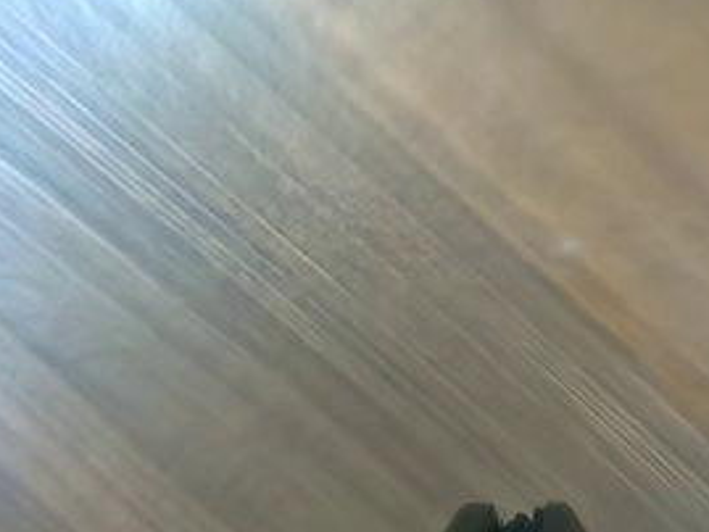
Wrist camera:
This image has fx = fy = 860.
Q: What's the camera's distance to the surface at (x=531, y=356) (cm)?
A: 28
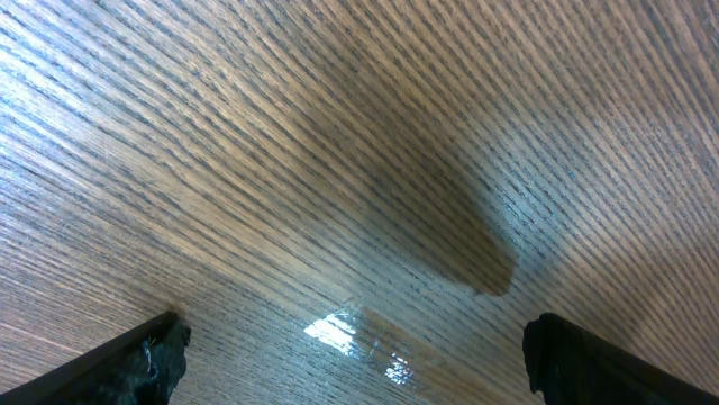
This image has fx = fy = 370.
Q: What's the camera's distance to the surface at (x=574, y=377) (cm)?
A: 8
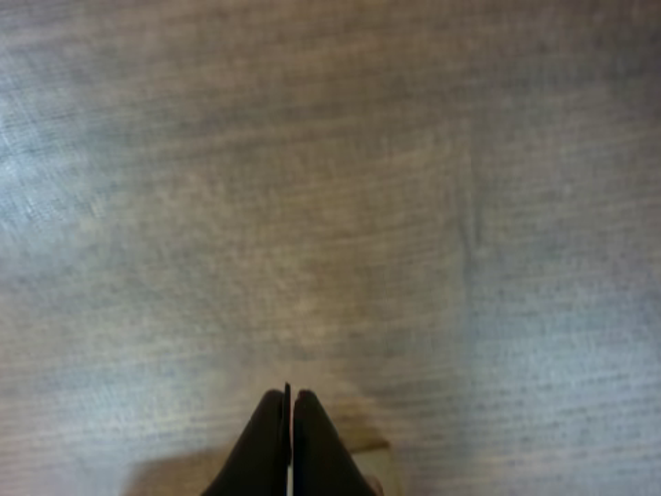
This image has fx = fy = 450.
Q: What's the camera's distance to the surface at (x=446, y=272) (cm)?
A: 11
